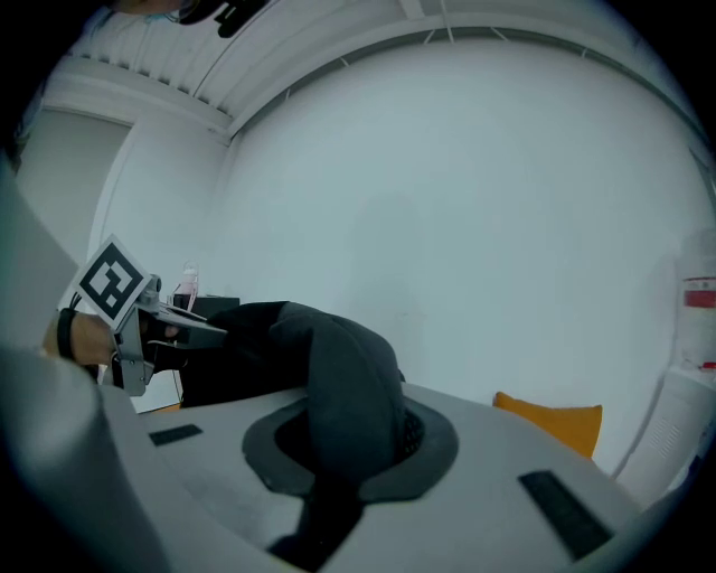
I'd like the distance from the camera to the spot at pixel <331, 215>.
About 0.63 meters
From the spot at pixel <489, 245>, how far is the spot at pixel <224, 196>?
About 1.88 meters
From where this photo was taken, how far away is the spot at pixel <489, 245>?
About 0.39 meters
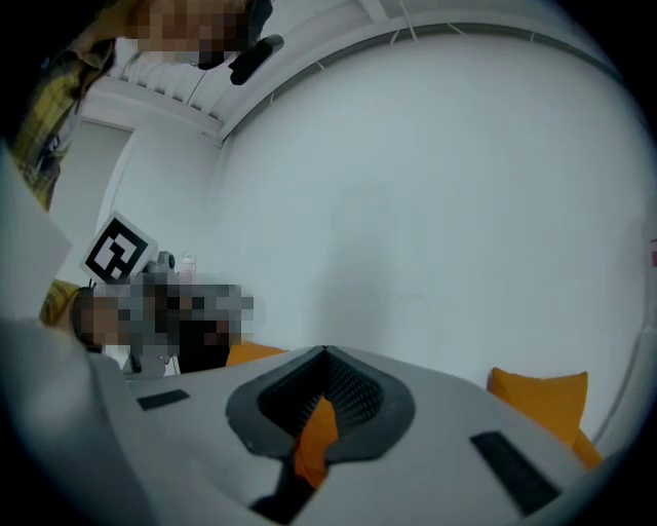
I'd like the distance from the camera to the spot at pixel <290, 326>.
About 0.67 meters
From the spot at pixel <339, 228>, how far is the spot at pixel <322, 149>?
About 0.44 meters
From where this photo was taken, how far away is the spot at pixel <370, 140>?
About 0.52 meters
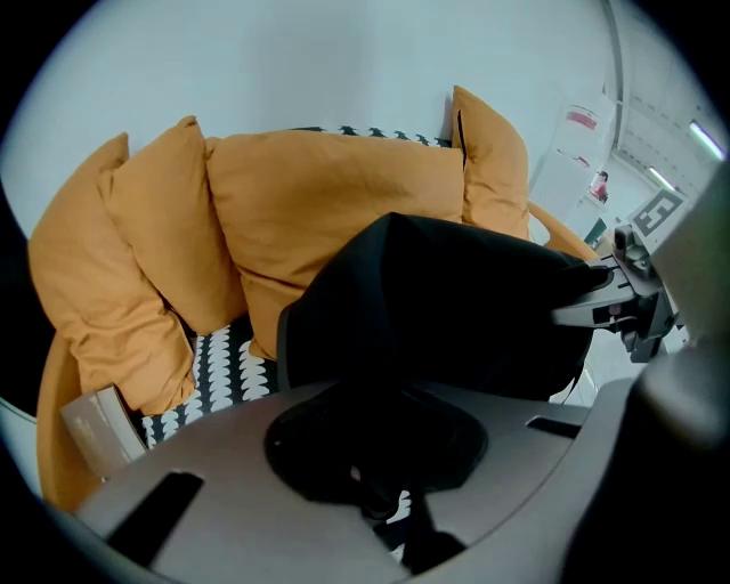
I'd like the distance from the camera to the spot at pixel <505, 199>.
About 0.35 meters
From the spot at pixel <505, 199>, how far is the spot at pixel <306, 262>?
About 0.51 meters
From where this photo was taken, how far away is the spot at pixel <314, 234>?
About 0.22 meters
